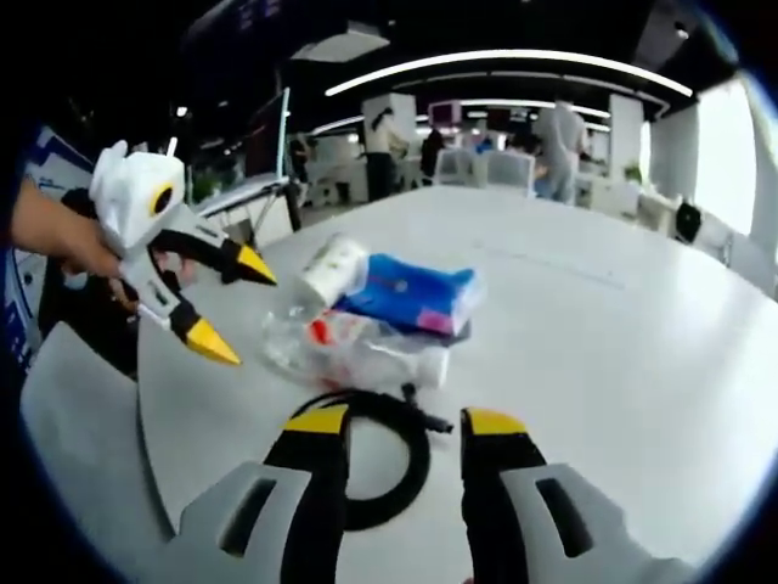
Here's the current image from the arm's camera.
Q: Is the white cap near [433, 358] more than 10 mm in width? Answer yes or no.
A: Yes.
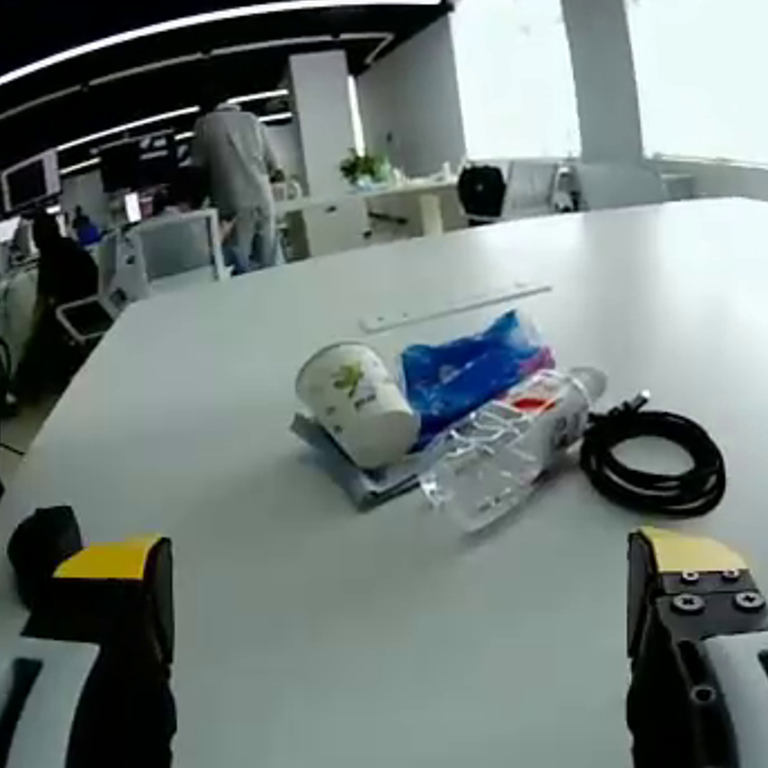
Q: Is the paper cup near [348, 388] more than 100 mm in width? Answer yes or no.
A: No.
